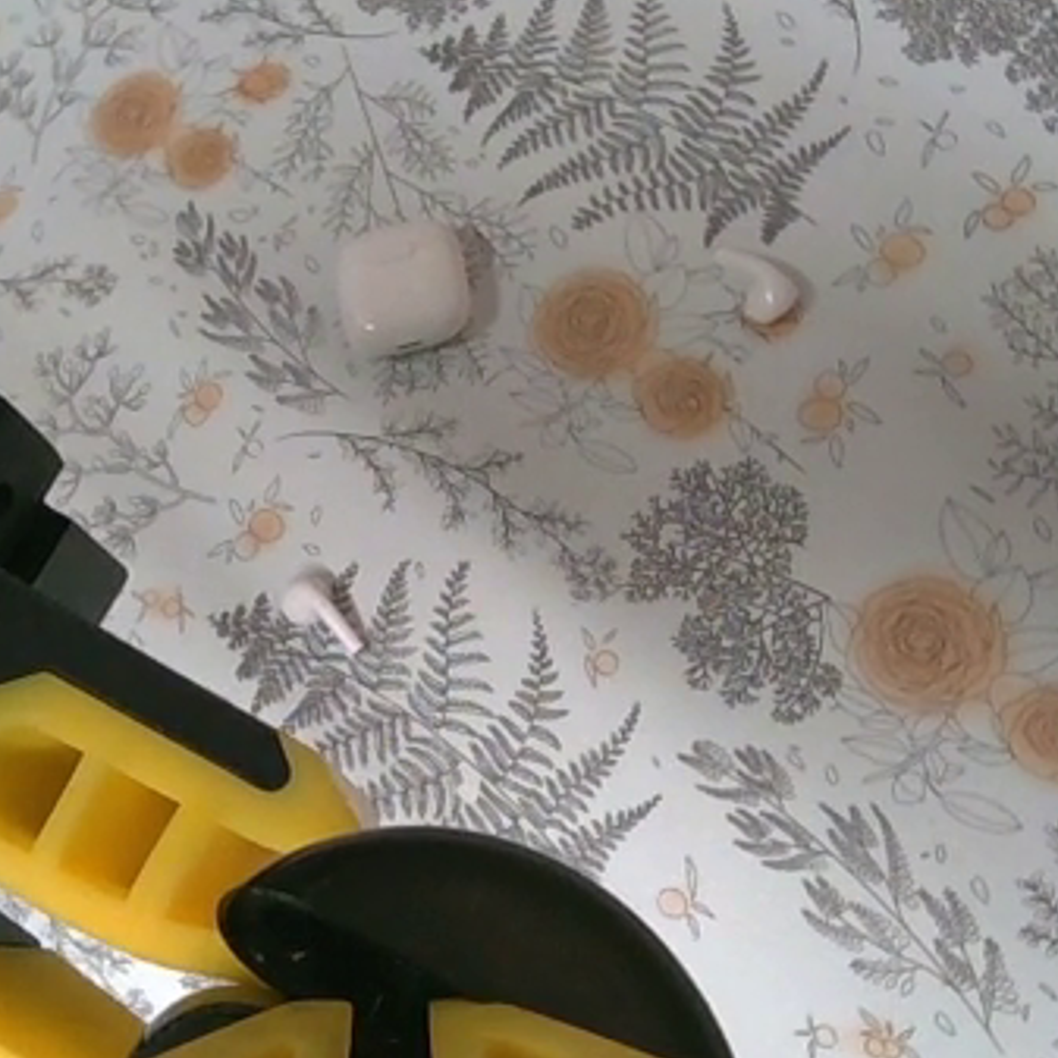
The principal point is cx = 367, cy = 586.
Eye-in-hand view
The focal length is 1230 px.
Operator: Give three numbers, x, y, z, in metres: the position of the domed lid relative to the camera, with axes x right, y down, z forward.
Robot: 0.007, 0.027, 0.096
